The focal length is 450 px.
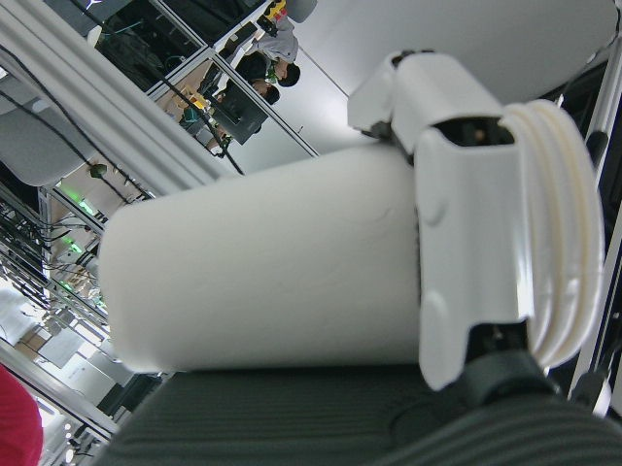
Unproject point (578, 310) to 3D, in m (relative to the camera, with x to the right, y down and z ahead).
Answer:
(0.058, 0.016, 0.098)

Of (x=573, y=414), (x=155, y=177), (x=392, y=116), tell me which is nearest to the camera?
(x=573, y=414)

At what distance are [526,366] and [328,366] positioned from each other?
0.184 feet

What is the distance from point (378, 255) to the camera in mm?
109

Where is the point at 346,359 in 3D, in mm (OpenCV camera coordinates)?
(9, 32, 118)

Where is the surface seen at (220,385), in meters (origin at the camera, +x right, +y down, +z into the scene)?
(-0.024, 0.040, 0.120)

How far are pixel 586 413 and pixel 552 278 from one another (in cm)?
2.9

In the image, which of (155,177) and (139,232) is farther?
(155,177)

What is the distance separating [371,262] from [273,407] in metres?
0.041

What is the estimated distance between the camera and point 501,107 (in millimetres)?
93

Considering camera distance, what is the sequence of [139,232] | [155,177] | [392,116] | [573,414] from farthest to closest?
[155,177], [139,232], [392,116], [573,414]

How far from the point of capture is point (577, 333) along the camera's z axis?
9.9 centimetres

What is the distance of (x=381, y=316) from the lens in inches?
4.36

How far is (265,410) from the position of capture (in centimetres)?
10.5

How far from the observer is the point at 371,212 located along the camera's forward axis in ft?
0.356

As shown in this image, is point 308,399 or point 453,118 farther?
point 308,399

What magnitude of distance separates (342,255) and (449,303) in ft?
0.098

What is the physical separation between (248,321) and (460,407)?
0.177 feet

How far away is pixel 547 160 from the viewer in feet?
0.307

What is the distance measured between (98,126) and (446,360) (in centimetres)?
39.7

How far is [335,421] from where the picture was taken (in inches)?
3.88

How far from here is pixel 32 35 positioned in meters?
0.388

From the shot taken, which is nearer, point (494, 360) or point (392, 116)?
point (494, 360)
